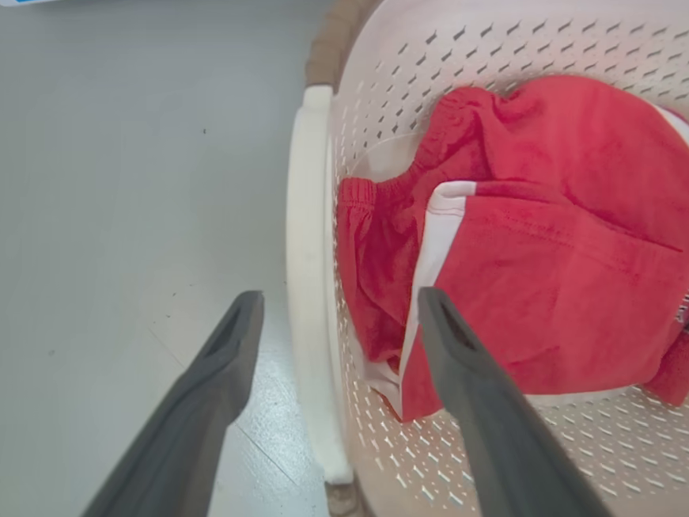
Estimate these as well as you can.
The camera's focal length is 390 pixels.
estimated depth of the point at 36,96	204 mm
camera range to the point at 641,355	214 mm
distance the point at 641,355 to the point at 577,120	138 mm
